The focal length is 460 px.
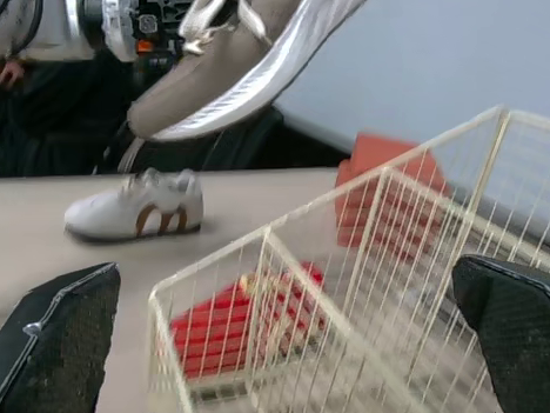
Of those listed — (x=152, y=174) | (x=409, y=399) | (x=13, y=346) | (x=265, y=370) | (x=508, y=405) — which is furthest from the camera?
(x=152, y=174)

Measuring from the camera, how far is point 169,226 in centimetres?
50.4

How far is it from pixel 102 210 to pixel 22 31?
184mm

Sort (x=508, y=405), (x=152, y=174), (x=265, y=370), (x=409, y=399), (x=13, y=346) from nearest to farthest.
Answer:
(x=13, y=346), (x=508, y=405), (x=409, y=399), (x=265, y=370), (x=152, y=174)

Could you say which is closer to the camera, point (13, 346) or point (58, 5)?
point (13, 346)

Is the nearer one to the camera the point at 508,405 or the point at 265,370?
the point at 508,405

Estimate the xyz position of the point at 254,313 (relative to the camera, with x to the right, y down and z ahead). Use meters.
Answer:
(-0.013, 0.064, 0.271)

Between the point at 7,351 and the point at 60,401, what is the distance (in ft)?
0.043

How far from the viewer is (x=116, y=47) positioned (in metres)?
0.395

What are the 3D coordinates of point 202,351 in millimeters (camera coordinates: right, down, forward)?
(-49, 96, 300)

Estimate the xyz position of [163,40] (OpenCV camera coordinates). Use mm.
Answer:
(-93, -137, 383)

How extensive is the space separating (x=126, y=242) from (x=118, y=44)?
0.204 m

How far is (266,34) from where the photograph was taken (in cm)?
30.2

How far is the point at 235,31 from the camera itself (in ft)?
1.010

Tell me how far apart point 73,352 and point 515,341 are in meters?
0.076

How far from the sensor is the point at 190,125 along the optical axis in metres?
0.313

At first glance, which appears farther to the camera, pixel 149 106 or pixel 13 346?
pixel 149 106

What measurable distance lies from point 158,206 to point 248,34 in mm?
245

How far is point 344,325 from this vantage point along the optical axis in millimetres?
181

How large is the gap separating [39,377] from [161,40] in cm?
36.5

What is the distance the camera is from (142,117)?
1.046 ft

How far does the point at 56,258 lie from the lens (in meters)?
0.440

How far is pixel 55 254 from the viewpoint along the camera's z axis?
446mm
